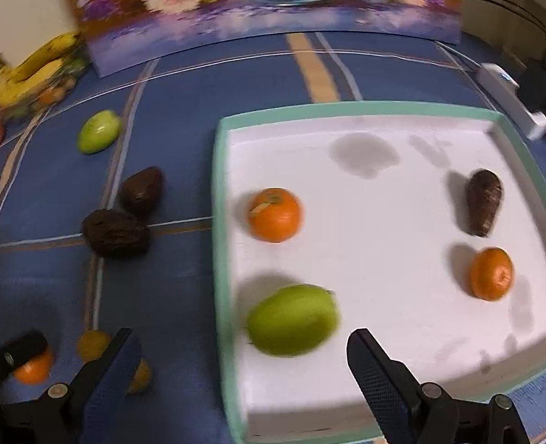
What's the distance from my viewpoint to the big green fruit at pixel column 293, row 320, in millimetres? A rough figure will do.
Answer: About 136 mm.
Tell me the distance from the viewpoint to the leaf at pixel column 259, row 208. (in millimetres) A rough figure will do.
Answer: About 173 mm.
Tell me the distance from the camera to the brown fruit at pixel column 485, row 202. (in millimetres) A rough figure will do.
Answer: About 171 mm.
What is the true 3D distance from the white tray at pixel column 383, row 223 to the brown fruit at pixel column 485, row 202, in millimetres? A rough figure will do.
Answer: About 85 mm.
